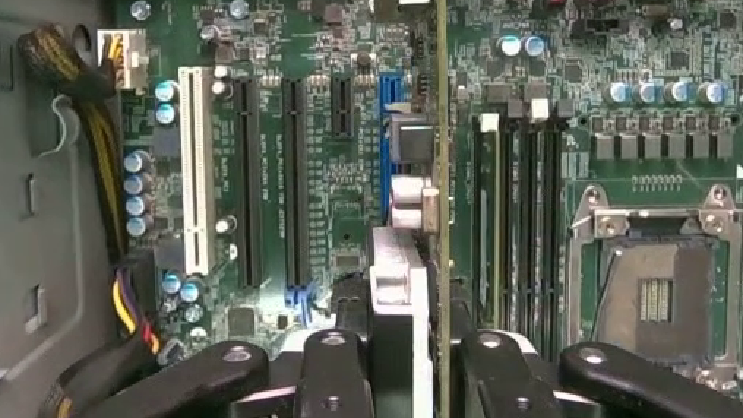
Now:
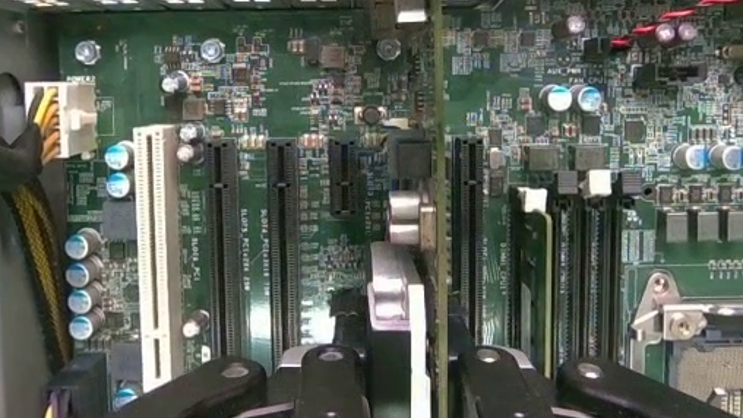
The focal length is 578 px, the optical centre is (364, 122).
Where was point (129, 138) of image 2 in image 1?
[173, 77]
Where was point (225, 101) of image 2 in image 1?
[249, 49]
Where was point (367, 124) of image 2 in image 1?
[361, 67]
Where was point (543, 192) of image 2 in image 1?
[495, 115]
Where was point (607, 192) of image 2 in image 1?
[546, 116]
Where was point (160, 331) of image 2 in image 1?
[198, 226]
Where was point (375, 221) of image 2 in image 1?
[366, 144]
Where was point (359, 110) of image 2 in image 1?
[354, 56]
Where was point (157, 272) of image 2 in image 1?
[196, 181]
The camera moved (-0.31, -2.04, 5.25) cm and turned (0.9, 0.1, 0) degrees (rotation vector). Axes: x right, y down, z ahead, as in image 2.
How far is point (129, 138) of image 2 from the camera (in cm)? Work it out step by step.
In image 1: (173, 77)
Lens distortion: small
Corrected for the turn = (173, 77) rotated by (-0.9, -0.1, 0) degrees = (172, 86)
Shift in y = 86 - 138 = -52 px
Pixels from centre = 86 - 122 = -36 px
Depth = (focal length * move down - pixels from centre * move ahead) / shift = (578 * (-2.04) - (-36) * 5.25) / (-52) = (-1179.12 - (-189)) / (-52) = -990.12 / (-52) = 19.0 cm
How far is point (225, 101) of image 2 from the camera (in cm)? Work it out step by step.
In image 1: (249, 49)
Lens distortion: small
Corrected for the turn = (249, 49) rotated by (-0.9, -0.1, 0) degrees = (248, 58)
Shift in y = 58 - 101 = -43 px
Pixels from centre = 58 - 122 = -64 px
Depth = (focal length * move down - pixels from centre * move ahead) / shift = (578 * (-2.04) - (-64) * 5.25) / (-43) = (-1179.12 - (-336)) / (-43) = -843.12 / (-43) = 19.6 cm
